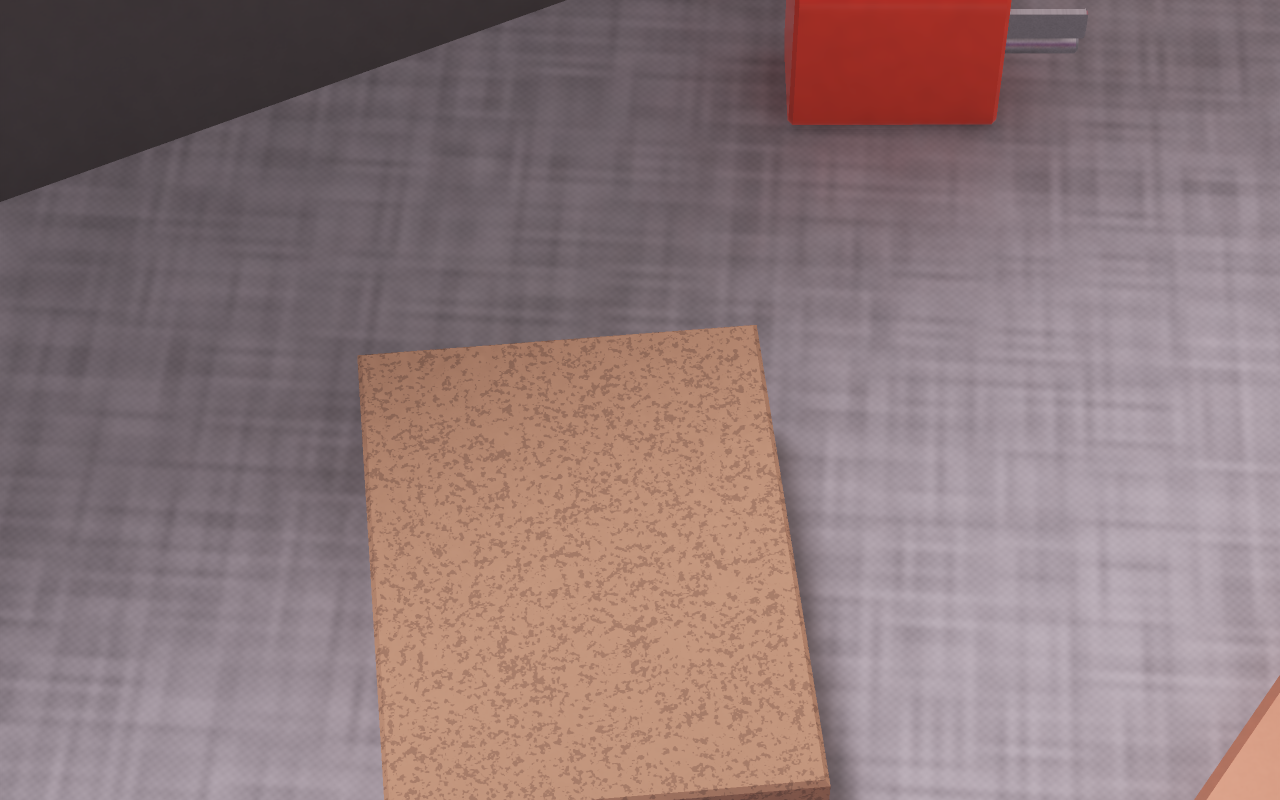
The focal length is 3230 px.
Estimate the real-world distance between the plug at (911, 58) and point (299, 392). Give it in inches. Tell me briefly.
Straight-line distance, the plug at (911, 58) to point (299, 392): 5.1 inches.
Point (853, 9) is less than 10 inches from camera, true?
no
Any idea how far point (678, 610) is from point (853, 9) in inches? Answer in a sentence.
The 3D distance between point (678, 610) and point (853, 9) comes to 5.2 inches.
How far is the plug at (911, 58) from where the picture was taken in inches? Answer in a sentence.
The camera sees the plug at (911, 58) at a depth of 23.8 inches.
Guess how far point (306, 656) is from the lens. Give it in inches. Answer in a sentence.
The camera sees point (306, 656) at a depth of 21.5 inches.
